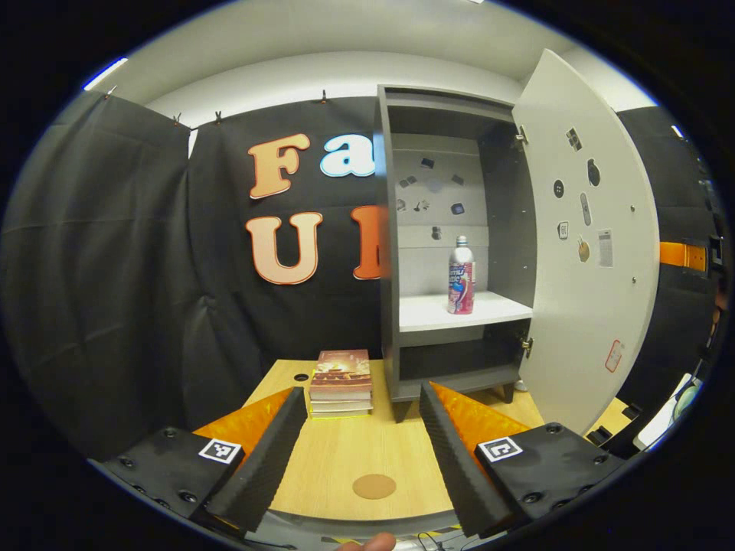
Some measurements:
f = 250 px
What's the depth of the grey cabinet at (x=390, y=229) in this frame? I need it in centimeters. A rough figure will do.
45 centimetres

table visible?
yes

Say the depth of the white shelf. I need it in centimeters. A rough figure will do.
55 centimetres

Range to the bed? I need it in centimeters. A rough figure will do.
bed not visible

